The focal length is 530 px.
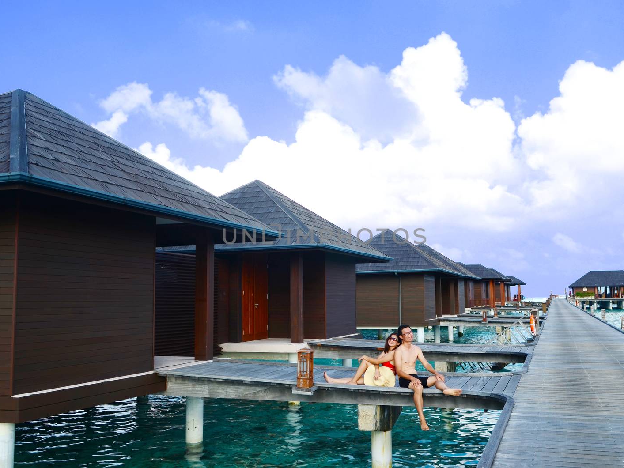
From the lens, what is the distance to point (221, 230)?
1354 cm

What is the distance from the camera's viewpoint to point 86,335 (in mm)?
9119

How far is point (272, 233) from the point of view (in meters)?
13.1

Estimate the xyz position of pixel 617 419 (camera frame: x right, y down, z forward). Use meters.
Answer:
(4.24, 2.57, 7.33)

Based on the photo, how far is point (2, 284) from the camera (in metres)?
8.00

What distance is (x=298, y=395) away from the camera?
9.50 meters

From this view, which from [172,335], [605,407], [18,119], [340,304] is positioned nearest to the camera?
[605,407]

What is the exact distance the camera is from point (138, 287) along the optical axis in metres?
10.3

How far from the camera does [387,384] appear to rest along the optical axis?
30.6ft

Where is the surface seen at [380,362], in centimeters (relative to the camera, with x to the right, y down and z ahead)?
(122, 227, 941)

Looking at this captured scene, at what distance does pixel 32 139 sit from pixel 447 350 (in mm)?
11351

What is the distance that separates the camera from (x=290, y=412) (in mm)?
14507

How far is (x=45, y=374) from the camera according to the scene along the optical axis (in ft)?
27.3

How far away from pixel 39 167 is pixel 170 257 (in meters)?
6.87

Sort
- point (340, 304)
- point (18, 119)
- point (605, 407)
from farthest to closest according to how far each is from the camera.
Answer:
1. point (340, 304)
2. point (18, 119)
3. point (605, 407)

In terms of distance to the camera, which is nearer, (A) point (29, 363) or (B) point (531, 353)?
(A) point (29, 363)

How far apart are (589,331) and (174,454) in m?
21.6

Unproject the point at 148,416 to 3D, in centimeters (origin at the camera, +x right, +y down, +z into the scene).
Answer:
(-437, 488, 1437)

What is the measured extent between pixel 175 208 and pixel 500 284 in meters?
71.0

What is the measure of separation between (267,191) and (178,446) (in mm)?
10417

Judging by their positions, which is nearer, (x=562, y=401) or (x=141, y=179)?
(x=562, y=401)

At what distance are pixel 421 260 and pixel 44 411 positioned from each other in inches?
951
